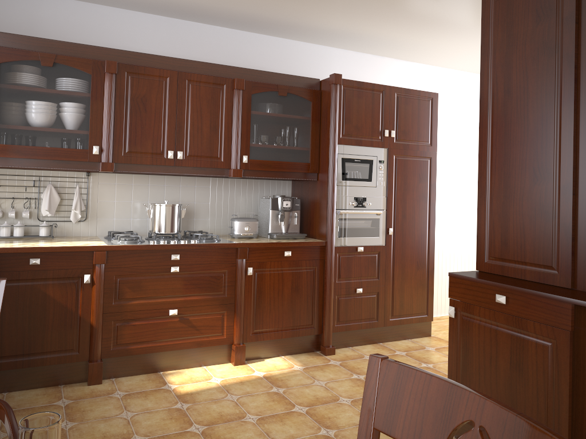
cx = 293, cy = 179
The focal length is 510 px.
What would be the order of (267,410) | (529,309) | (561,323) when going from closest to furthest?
(561,323) → (529,309) → (267,410)

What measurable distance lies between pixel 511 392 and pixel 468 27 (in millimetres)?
2681

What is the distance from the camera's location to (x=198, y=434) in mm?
2392

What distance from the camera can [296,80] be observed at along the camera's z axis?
377 cm

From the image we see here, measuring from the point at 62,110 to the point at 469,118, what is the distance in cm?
384

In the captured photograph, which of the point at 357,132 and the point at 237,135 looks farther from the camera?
the point at 357,132

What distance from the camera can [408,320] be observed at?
406 cm

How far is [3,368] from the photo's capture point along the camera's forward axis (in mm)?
2780

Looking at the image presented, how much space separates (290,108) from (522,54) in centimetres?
177

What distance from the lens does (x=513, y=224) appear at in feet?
7.63

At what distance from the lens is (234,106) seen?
3.51 metres

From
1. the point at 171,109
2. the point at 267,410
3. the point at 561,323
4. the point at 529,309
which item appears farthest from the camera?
the point at 171,109

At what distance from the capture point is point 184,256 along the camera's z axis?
3240mm

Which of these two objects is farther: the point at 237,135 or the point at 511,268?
the point at 237,135

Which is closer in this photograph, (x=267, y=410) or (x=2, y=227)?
(x=267, y=410)

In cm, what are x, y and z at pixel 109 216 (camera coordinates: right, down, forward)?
(-130, 26, 358)

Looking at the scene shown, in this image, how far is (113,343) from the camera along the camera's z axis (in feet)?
9.99

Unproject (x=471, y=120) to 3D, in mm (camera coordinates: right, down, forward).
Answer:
(1826, -602, 5182)

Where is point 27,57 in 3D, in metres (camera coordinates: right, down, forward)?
(-1.55, -0.71, 2.95)

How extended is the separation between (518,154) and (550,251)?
0.46 meters

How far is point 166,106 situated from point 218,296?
4.27 ft

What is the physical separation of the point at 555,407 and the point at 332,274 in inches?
74.1

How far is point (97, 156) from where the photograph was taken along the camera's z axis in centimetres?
312
